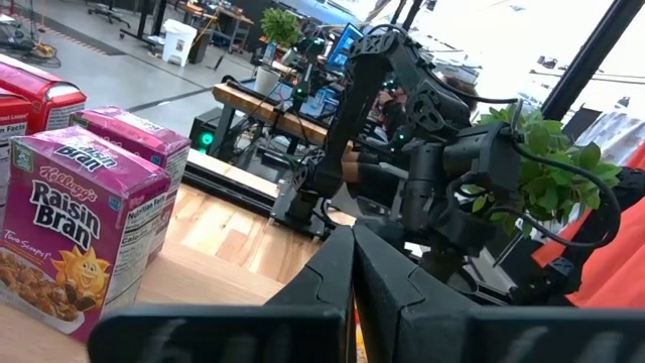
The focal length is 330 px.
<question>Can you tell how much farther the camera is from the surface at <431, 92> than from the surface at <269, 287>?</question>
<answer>9.4 centimetres</answer>
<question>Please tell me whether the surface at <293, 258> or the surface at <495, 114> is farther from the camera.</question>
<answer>the surface at <293, 258></answer>
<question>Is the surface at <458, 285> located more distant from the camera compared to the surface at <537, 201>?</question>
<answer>yep</answer>
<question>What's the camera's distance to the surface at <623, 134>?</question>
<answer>282.4 centimetres</answer>
